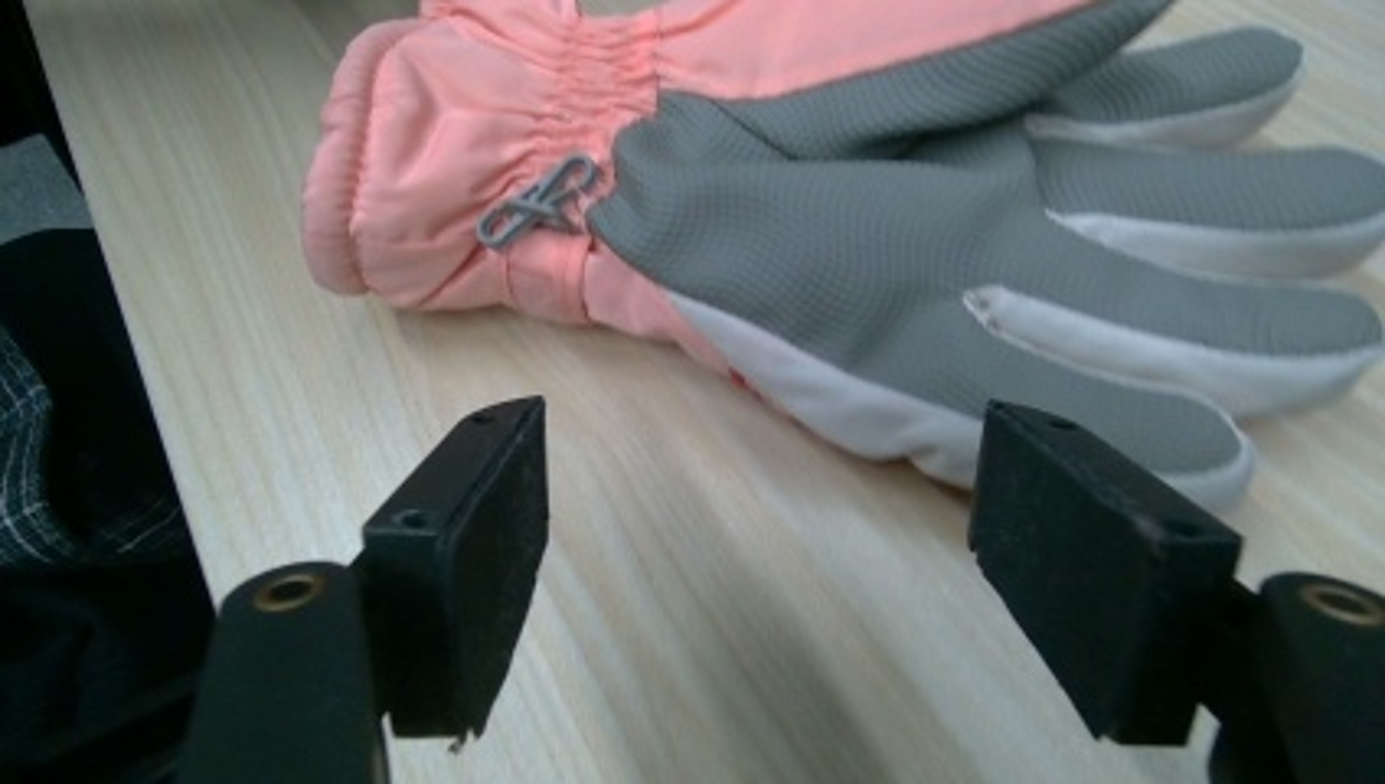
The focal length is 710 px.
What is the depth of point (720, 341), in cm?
14.1
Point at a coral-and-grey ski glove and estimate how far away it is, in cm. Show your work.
Position in the image: (579, 171)
Endpoints: (312, 176), (1347, 267)
Apparent size = sqrt((1347 - 312)^2 + (267 - 176)^2) = 1039 px
Actual size: about 20.5 cm
Depth = focal length * actual size / apparent size = 710 * 20.5 / 1039 = 14.0 cm
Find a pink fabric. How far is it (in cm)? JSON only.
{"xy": [488, 89], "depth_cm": 14.6}
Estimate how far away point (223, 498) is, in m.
0.159
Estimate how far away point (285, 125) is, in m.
0.215
